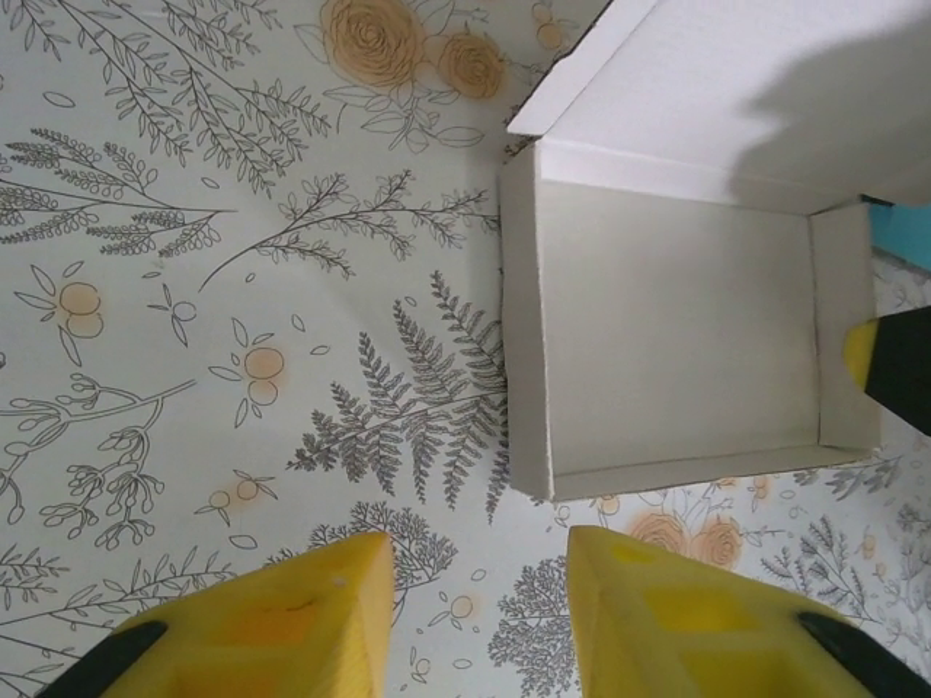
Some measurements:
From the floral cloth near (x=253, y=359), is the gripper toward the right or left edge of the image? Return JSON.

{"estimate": "right"}

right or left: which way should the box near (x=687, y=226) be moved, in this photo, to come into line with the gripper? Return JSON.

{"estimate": "left"}

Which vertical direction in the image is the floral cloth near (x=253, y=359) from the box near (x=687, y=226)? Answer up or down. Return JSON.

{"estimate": "down"}

